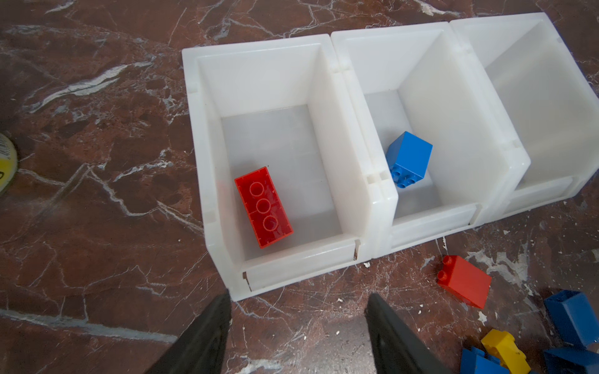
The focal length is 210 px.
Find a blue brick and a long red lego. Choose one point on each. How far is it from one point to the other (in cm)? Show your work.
Blue brick: at (408, 152), depth: about 21.0 cm
Long red lego: at (271, 226), depth: about 19.0 cm
Gap in the image plane: about 15.0 cm
Depth gap = 21.0 - 19.0 = 2.0 cm
Straight-line distance = sqrt(gap in the image plane^2 + depth gap^2) = sqrt(15.0^2 + 2.0^2) = 15.1 cm
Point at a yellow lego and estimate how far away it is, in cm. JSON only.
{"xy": [498, 342], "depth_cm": 19.5}
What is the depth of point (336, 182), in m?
0.204
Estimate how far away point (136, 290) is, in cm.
18.5
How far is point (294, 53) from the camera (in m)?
0.178
